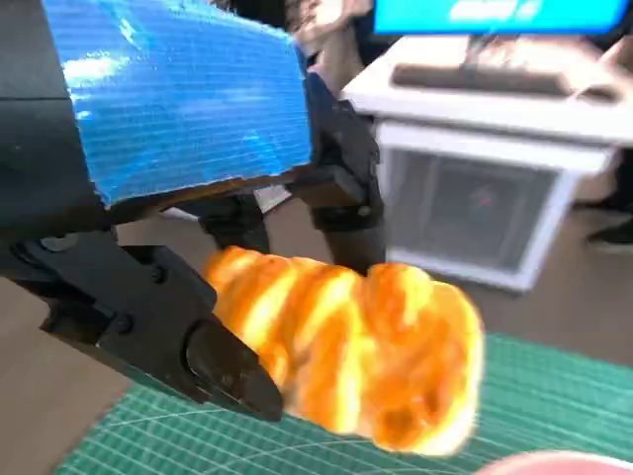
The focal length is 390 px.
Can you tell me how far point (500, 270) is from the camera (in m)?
1.48

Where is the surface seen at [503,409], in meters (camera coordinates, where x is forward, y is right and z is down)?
(0.307, 0.150, 0.135)

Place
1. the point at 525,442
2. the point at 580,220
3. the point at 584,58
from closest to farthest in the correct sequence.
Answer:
the point at 525,442
the point at 584,58
the point at 580,220

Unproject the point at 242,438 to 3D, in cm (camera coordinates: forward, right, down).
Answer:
(28.3, -5.3, 14.6)

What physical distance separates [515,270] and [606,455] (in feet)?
4.22

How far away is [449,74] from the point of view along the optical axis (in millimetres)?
1019

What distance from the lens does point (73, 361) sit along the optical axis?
46.08 inches

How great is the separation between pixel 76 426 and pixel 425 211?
130.7 centimetres

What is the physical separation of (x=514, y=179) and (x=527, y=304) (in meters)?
0.48

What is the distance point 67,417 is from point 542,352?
3.766 ft

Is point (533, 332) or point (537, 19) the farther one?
point (533, 332)

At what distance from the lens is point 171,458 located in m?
0.27

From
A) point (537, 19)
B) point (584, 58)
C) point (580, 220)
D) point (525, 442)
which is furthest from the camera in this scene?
point (580, 220)

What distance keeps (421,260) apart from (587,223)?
101.1 centimetres

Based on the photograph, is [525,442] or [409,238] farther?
[409,238]

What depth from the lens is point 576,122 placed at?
0.82m

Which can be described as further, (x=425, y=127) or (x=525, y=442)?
(x=425, y=127)

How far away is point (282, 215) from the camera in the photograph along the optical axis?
1.92 metres

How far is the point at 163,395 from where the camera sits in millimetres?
310

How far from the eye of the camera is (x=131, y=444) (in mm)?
277

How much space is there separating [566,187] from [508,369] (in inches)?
43.50

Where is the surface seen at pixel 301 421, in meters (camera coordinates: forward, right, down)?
(0.295, -0.011, 0.138)

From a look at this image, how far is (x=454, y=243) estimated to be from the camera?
1.53 meters
